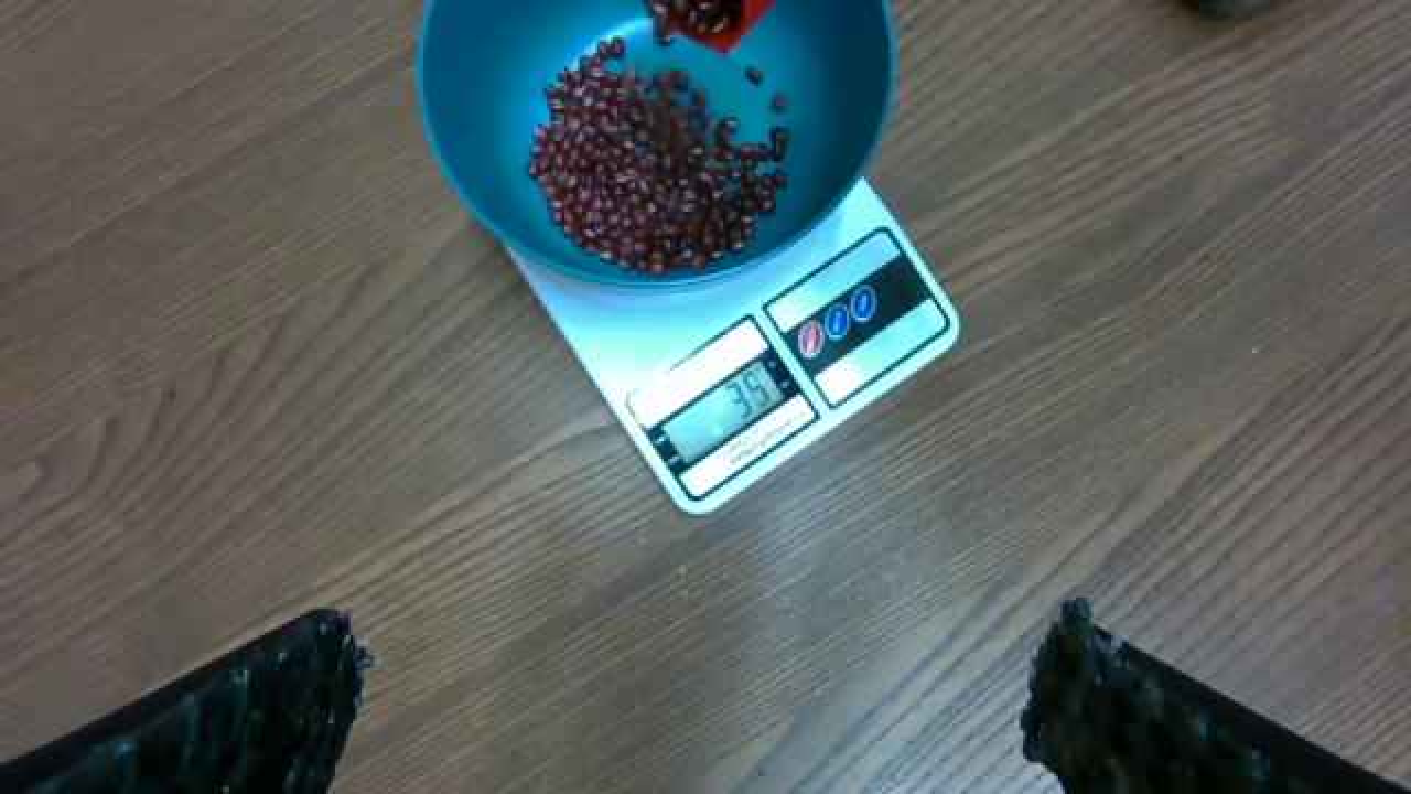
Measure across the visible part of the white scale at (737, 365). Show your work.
True span ≈ 15.1 cm
Edge pixels: (601, 388), (883, 203)
Span in the image = sqrt((883 - 601)^2 + (388 - 203)^2) = 337 px
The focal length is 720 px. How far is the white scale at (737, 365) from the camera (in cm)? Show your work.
Depth = focal length * true span / span in the image = 720 * 15.1 / 337 = 32.3 cm
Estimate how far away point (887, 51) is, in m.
0.247
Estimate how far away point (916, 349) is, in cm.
32.0
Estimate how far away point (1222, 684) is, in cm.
31.4
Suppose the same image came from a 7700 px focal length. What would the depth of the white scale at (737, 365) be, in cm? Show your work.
Depth = focal length * true span / span in the image = 7700 * 15.1 / 337 = 345.0 cm
